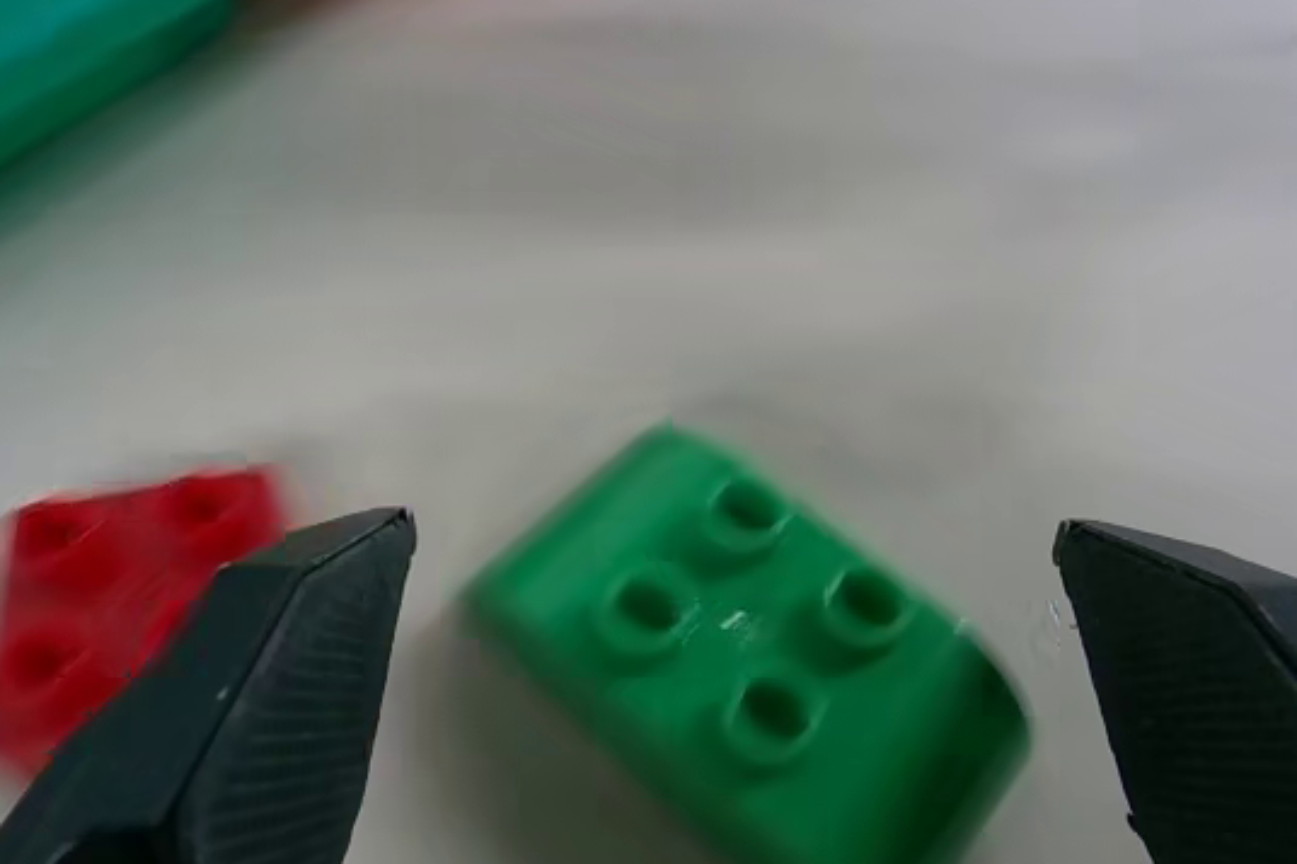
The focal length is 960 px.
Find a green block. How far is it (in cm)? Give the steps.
Pixel: (746, 654)
Endpoints: (574, 492), (964, 848)
Size in the image = sqrt((964 - 574)**2 + (848 - 492)**2) = 528 px
True size ~ 5.8 cm
Depth = focal length * true size / size in the image = 960 * 5.8 / 528 = 10.5 cm
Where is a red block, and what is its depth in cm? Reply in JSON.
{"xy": [107, 594], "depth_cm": 10.5}
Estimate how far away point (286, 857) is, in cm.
6.8
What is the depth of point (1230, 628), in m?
0.07
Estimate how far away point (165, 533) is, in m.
0.11
